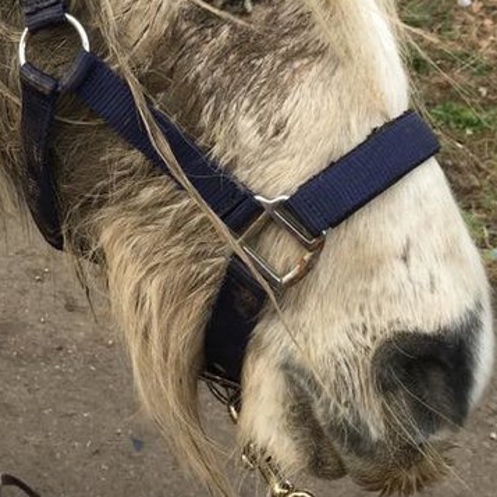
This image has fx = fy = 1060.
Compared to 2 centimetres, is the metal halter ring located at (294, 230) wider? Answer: Yep
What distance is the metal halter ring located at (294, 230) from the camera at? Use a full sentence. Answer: Along the camera's viewing axis, the metal halter ring located at (294, 230) is 0.57 metres out.
